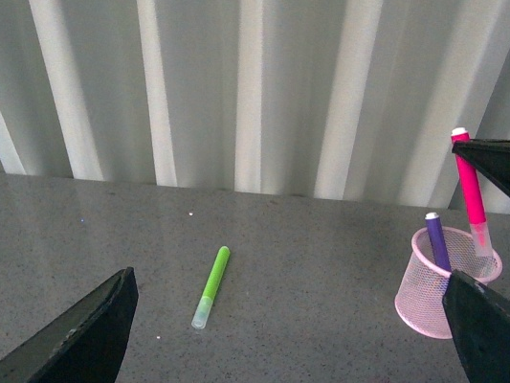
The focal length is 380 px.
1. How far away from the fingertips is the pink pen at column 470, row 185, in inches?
12.4 inches
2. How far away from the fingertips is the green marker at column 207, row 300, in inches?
14.3 inches
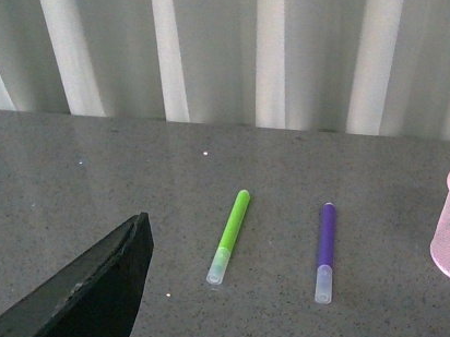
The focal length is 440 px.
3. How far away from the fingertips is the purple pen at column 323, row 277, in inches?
13.7 inches
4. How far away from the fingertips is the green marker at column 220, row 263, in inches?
14.1 inches
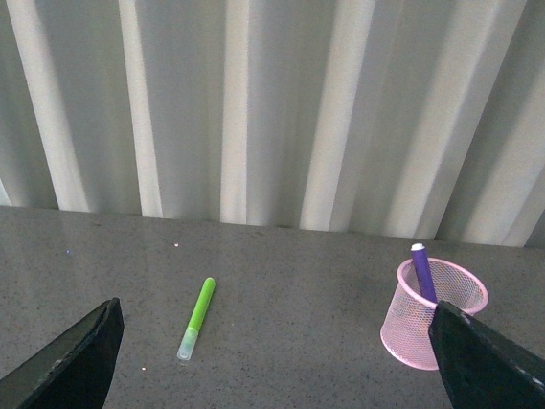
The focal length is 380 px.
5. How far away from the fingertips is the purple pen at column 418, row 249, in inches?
14.9 inches
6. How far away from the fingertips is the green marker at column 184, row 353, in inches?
13.8 inches
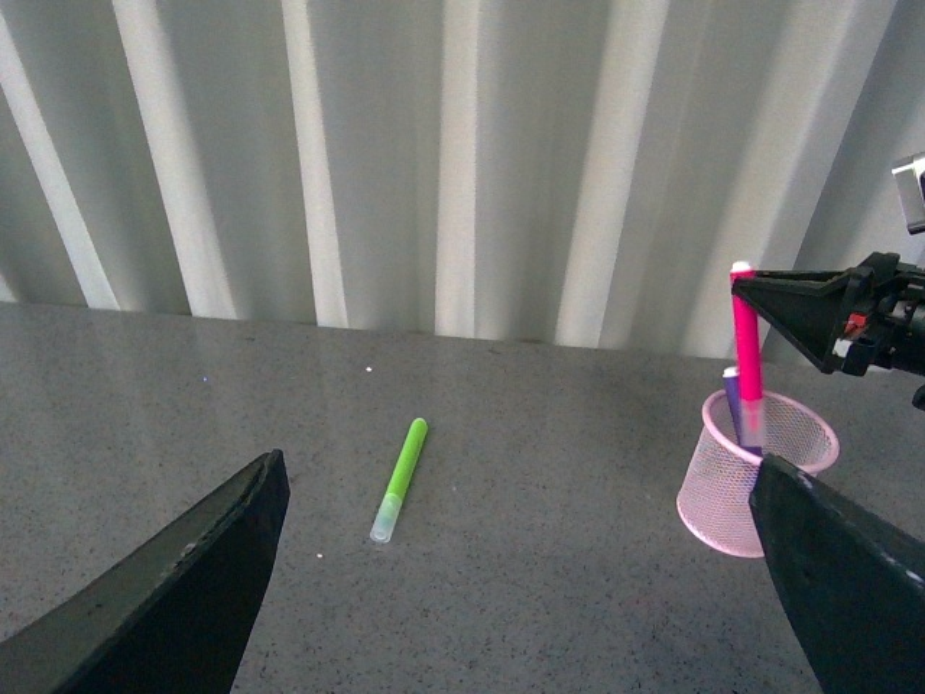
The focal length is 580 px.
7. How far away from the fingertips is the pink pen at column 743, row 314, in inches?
12.9 inches
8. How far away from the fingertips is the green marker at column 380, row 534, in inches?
13.8 inches
